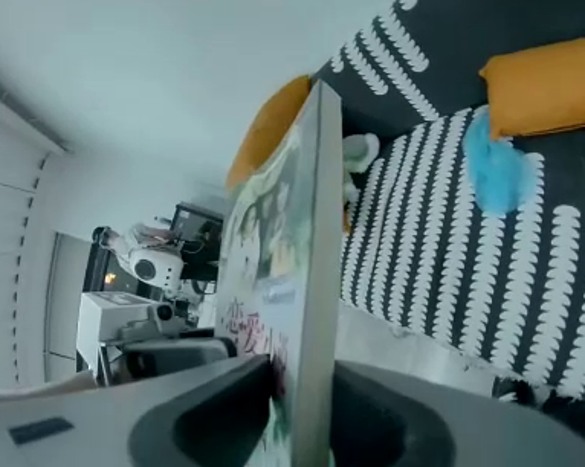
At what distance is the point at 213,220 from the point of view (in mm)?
2541

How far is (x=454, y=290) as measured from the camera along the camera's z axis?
1.235 ft

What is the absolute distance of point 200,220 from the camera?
2.486m

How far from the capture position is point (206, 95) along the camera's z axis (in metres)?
0.946

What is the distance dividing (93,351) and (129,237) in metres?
1.460

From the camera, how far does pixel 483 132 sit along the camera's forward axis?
374 millimetres

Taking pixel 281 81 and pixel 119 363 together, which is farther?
pixel 281 81

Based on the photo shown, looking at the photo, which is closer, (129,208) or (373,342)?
(373,342)

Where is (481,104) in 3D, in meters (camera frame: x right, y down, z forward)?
(0.440, -0.313, 0.419)

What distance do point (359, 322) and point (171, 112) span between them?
4.903 feet

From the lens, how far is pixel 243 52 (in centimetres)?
66.6

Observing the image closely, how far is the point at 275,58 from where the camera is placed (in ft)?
2.179

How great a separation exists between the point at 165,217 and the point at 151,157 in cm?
89.9

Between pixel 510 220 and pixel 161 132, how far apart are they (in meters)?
1.816

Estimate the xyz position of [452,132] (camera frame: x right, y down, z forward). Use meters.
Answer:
(0.392, -0.258, 0.484)

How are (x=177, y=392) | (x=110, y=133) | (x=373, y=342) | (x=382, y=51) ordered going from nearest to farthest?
(x=177, y=392)
(x=382, y=51)
(x=373, y=342)
(x=110, y=133)

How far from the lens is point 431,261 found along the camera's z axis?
1.430 feet

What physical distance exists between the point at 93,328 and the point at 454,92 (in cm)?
75.1

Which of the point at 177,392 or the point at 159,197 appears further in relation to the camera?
the point at 159,197

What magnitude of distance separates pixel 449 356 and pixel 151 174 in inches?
125.45

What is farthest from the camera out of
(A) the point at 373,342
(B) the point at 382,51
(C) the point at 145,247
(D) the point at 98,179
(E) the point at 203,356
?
(D) the point at 98,179

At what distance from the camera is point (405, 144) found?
2.089 ft

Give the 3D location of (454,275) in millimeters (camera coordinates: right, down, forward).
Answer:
(311, 76, 385)
